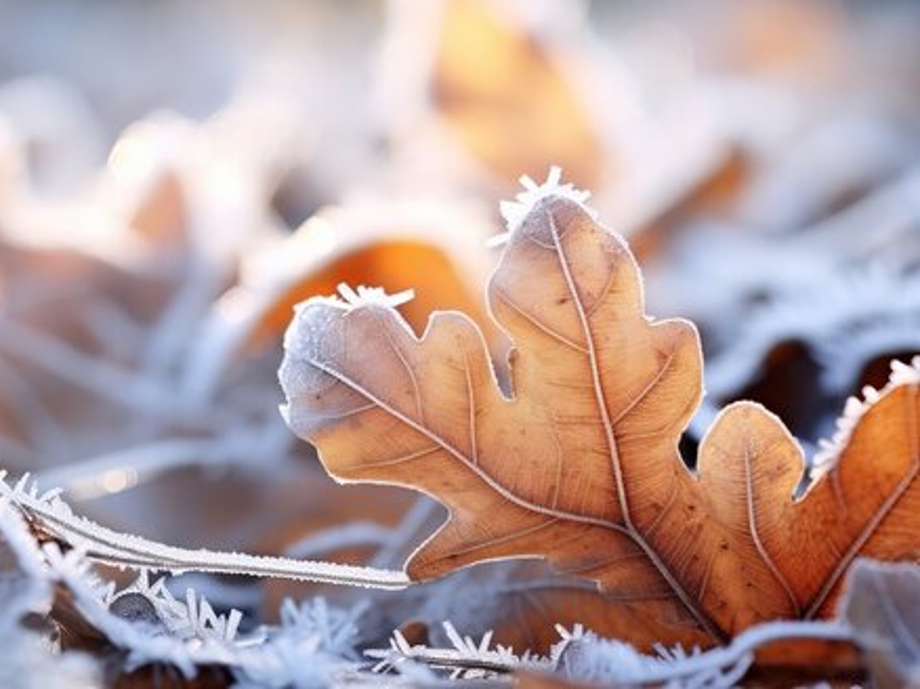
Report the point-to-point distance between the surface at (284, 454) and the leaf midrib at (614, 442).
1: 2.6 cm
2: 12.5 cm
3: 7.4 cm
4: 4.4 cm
3: 7.4 cm
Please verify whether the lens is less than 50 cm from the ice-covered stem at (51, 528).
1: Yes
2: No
1: Yes
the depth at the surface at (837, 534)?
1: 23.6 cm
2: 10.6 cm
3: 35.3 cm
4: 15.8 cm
1: 23.6 cm
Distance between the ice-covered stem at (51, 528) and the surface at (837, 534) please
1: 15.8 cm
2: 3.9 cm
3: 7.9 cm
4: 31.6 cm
3: 7.9 cm
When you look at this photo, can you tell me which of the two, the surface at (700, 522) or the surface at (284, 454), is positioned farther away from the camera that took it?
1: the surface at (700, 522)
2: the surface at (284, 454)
2: the surface at (284, 454)
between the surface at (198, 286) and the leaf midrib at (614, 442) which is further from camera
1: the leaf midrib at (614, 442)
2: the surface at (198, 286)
2: the surface at (198, 286)
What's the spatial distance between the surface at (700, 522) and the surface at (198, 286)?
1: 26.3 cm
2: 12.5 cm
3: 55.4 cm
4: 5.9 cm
2: 12.5 cm
